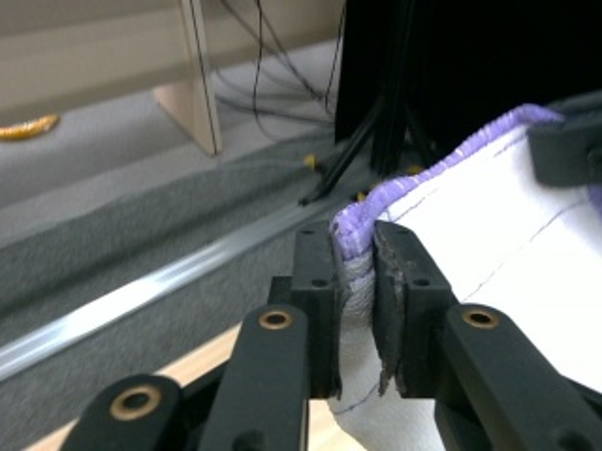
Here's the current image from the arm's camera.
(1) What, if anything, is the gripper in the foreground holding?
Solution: The gripper is holding a white cloth with a purple edge.
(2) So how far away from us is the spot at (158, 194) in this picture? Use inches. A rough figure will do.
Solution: roughly 57 inches
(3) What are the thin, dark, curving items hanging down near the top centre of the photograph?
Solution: Cables
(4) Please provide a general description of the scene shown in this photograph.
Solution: A black gripper is in the foreground, with a white cloth that has a purple edge between its jaws, and part of another dark device is visible at the right. Below lies a light wooden surface, and beyond it are a grey carpeted floor and a long, shiny metal strip. In the background are a pale panel structure, several loose cables and a large black object on a stand.
